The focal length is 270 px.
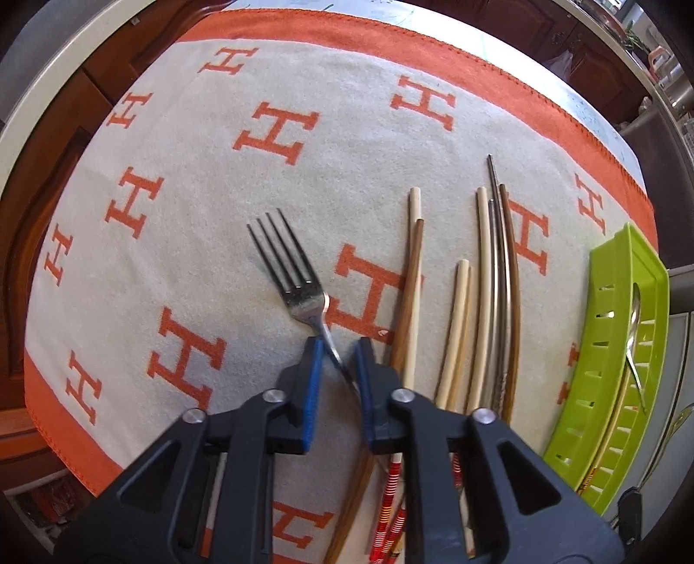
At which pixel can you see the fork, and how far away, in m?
(289, 278), 0.133 m

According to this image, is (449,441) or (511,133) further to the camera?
(511,133)

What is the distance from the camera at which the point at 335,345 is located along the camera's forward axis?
0.422 feet

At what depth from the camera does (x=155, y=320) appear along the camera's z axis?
12.8cm

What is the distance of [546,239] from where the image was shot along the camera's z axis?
0.143 m

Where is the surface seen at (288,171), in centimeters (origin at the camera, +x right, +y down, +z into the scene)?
(-3.0, -5.9, 14.5)

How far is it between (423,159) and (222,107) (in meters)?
0.147

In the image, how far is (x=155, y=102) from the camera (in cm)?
15.7

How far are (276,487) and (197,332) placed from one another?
0.101 metres

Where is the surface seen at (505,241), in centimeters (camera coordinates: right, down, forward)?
(10.0, -1.8, 13.8)

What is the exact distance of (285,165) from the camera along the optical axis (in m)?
0.145

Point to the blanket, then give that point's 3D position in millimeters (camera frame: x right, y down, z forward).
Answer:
[226,182], at (-68, -53, 143)

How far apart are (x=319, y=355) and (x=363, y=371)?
0.90 inches

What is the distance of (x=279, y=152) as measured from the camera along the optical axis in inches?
5.78

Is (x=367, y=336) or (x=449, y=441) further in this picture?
(x=367, y=336)

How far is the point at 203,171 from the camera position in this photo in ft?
0.473

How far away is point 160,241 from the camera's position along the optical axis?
13.6 centimetres

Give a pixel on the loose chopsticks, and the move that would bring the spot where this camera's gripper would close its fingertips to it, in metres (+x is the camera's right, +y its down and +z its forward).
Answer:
[486, 282], offset (0.082, -0.029, 0.002)

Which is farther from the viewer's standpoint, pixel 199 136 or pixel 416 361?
pixel 199 136

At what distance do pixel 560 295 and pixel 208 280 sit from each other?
0.223 m
